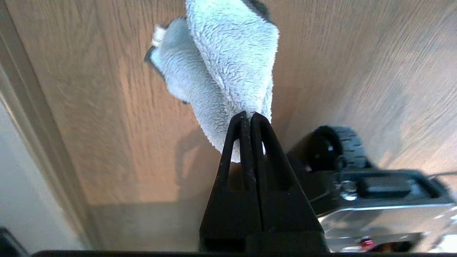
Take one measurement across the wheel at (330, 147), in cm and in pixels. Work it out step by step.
Real size ≈ 12.4 cm
Opposite edges: (307, 149), (362, 145)
Size in pixels = √((362 − 307)² + (149 − 145)²) = 55 px
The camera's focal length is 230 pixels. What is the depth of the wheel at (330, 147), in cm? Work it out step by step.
Distance from the camera = focal length × real size / size in pixels = 230 × 12.4 / 55 = 51.9 cm
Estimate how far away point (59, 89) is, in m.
0.411
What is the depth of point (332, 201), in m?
0.360
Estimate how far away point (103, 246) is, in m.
0.751
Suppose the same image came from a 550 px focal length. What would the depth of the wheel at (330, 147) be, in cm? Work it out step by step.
Distance from the camera = focal length × real size / size in pixels = 550 × 12.4 / 55 = 124.0 cm
